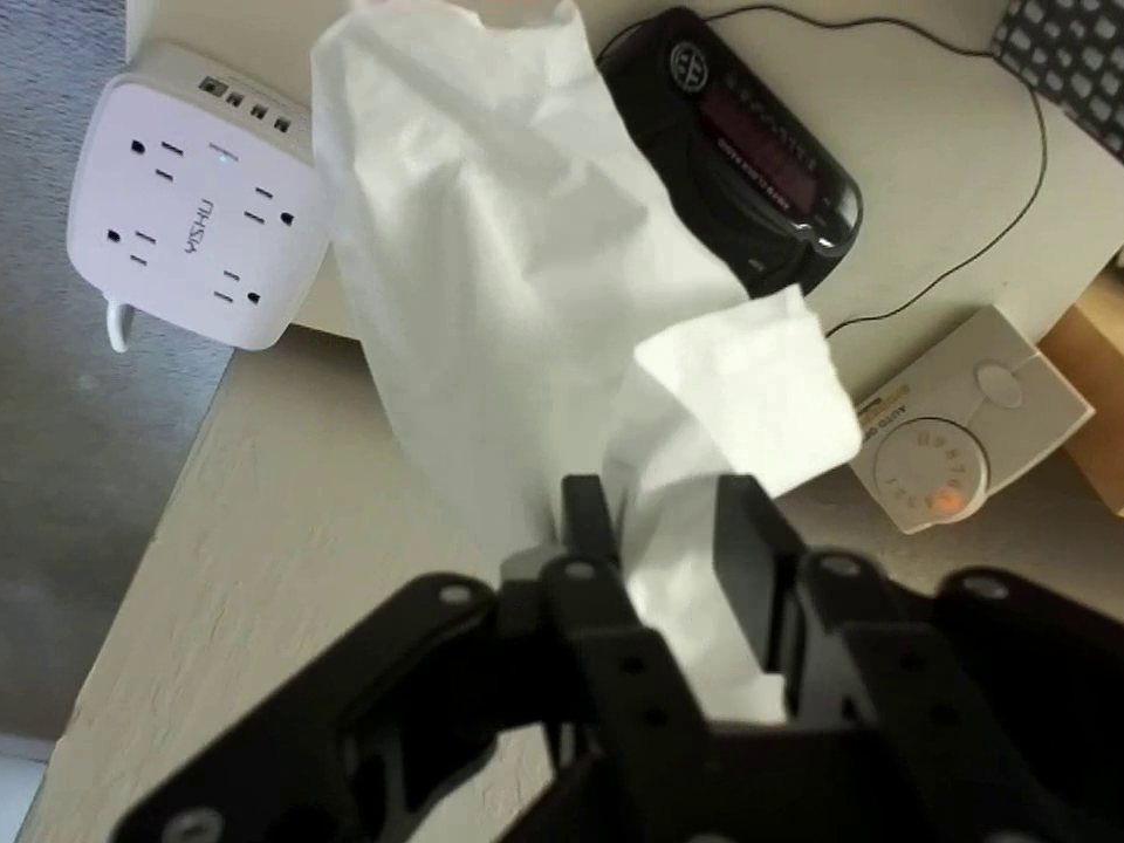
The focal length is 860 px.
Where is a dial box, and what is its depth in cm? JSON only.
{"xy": [938, 457], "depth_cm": 41.4}
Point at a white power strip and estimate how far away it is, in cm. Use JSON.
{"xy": [194, 193], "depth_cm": 33.7}
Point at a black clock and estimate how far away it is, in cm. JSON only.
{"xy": [751, 176], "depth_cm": 34.5}
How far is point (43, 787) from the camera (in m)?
0.29
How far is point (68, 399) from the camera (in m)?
1.34
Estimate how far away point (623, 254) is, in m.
0.18
